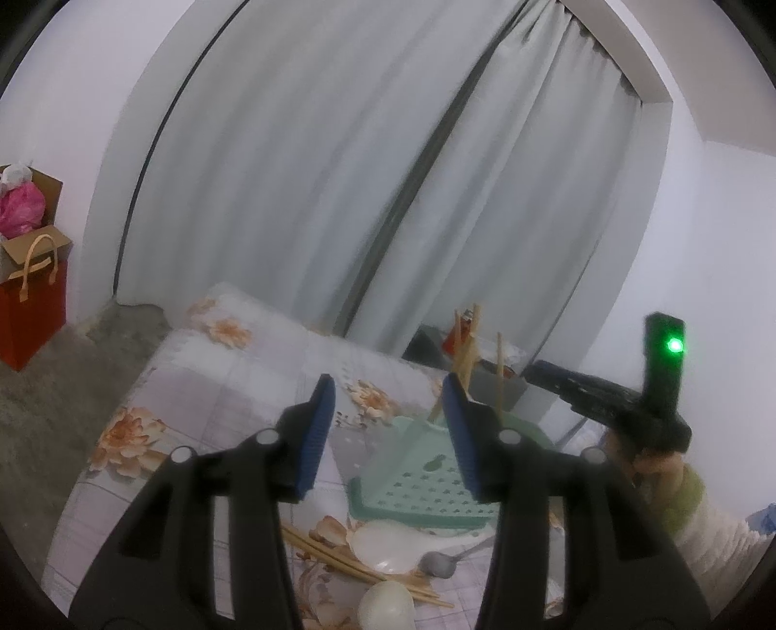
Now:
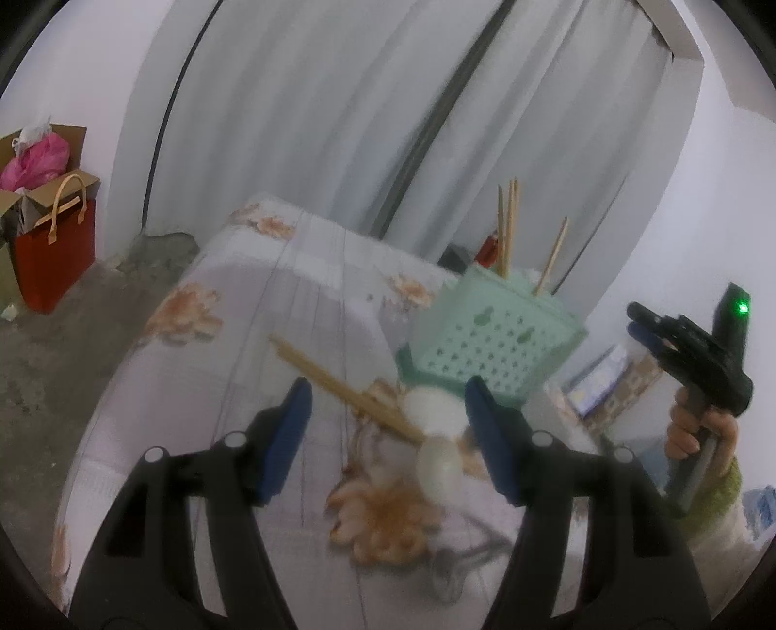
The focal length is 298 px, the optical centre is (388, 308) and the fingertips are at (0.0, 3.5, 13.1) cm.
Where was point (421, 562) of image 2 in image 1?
out of view
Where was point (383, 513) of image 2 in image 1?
out of view
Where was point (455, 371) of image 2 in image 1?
[408, 507]
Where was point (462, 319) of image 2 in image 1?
[412, 466]
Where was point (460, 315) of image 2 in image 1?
[410, 462]
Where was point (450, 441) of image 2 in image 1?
[402, 577]
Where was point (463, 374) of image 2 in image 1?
[417, 508]
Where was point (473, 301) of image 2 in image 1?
[423, 450]
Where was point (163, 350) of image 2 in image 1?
[111, 485]
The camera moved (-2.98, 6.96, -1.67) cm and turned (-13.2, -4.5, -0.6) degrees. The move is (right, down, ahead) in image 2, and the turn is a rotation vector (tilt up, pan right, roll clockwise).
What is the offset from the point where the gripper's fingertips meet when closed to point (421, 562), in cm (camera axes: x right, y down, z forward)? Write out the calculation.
In image 1: out of view, so can't triangulate
Estimated depth ≈ 14.6 cm
Right of the camera ≈ 2.2 cm
Down from the camera ≈ 17.2 cm
From the fingertips = (right, down, depth) - fingertips = (2.2, 17.2, 14.6) - (0.0, 3.5, 13.1) = (2.2, 13.7, 1.5) cm
Would the fingertips close on that exact spot? no
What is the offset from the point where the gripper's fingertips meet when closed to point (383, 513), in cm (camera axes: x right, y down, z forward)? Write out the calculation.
In image 1: out of view, so can't triangulate
Estimated depth ≈ 17.1 cm
Right of the camera ≈ -0.4 cm
Down from the camera ≈ 14.3 cm
From the fingertips = (right, down, depth) - fingertips = (-0.4, 14.3, 17.1) - (0.0, 3.5, 13.1) = (-0.4, 10.8, 4.0) cm
Would the fingertips close on that exact spot? no
